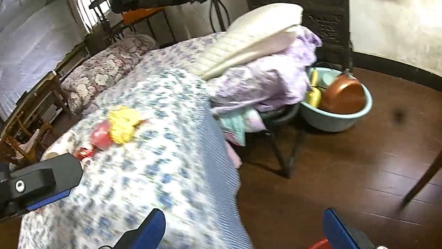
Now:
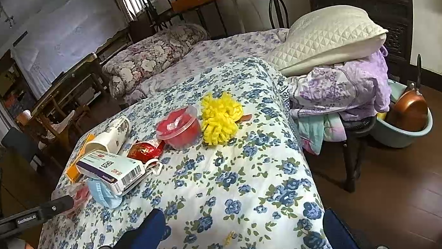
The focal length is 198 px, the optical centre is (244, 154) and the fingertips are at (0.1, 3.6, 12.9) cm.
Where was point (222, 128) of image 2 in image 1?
[123, 131]
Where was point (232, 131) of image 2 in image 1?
[131, 132]
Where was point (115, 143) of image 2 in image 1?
[66, 152]
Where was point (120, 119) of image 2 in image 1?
[69, 133]
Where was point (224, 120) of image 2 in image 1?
[122, 126]
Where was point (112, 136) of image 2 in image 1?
[64, 146]
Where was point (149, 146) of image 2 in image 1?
[85, 150]
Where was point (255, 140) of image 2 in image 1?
[146, 137]
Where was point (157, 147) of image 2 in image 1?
[91, 150]
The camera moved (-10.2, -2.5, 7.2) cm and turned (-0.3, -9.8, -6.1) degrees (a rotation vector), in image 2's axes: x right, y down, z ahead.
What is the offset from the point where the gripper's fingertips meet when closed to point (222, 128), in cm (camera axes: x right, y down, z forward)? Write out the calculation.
Match in image 1: (123, 131)
Lens distortion: too large to triangulate
Depth ≈ 19.3 cm
Right of the camera = (x - centre x) · depth / focal length = (222 - 244) · 19.3 / 198 = -2.1 cm
Down from the camera = (y - centre y) · depth / focal length = (128 - 154) · 19.3 / 198 = -2.5 cm
Offset = (right, down, depth) - fingertips = (-2.1, -2.5, 19.3) - (0.1, 3.6, 12.9) = (-2.2, -6.1, 6.4) cm
Between the fingers? no
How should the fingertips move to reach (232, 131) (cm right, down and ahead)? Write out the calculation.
Match in image 1: (131, 132)
Lens distortion: too large to triangulate
Depth ≈ 20.0 cm
Right of the camera = (x - centre x) · depth / focal length = (232 - 244) · 20.0 / 198 = -1.2 cm
Down from the camera = (y - centre y) · depth / focal length = (131 - 154) · 20.0 / 198 = -2.3 cm
Offset = (right, down, depth) - fingertips = (-1.2, -2.3, 20.0) - (0.1, 3.6, 12.9) = (-1.3, -5.9, 7.1) cm
Between the fingers? no
